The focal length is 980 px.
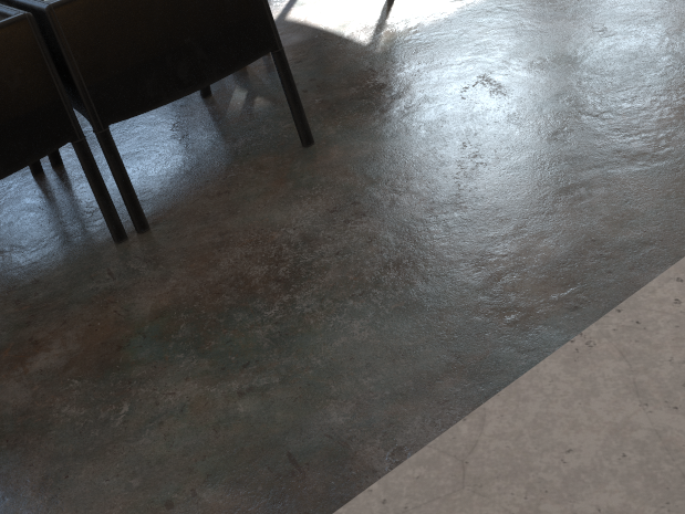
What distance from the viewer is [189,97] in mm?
3909

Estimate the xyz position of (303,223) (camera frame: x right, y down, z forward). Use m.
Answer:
(-0.12, -0.10, 2.95)

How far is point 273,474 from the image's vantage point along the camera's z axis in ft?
6.99

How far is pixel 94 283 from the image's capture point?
290cm

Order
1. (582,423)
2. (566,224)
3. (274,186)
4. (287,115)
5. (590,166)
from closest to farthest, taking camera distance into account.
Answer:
(582,423) → (566,224) → (590,166) → (274,186) → (287,115)

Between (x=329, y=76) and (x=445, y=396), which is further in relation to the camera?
(x=329, y=76)

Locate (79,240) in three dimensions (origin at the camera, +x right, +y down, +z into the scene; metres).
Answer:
(-0.84, -0.05, 3.12)

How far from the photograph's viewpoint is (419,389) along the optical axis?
226 cm

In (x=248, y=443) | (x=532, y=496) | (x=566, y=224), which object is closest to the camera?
(x=532, y=496)

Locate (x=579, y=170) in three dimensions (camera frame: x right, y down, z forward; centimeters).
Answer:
(70, -26, 291)

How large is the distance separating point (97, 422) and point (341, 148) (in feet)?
4.40

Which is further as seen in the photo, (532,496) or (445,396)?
(445,396)

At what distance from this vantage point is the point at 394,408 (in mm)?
2229

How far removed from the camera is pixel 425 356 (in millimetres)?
2355

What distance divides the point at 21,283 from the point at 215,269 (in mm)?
623

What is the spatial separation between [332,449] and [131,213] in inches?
48.5

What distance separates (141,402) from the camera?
2409mm

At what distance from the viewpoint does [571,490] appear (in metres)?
0.74

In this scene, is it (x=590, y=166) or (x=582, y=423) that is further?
(x=590, y=166)

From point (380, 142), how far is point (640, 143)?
2.76 ft

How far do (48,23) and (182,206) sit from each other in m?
0.71

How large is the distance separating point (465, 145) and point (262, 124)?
2.67 feet

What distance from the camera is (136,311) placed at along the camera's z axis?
2737mm
